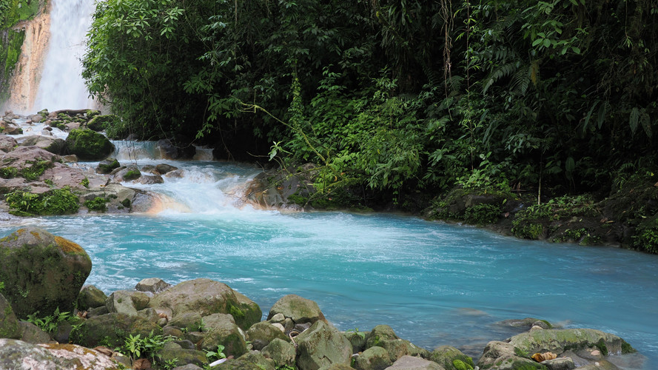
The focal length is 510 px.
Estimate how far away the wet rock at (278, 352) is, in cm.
333.6
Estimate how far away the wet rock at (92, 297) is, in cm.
402.3
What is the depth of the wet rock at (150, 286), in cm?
489.5
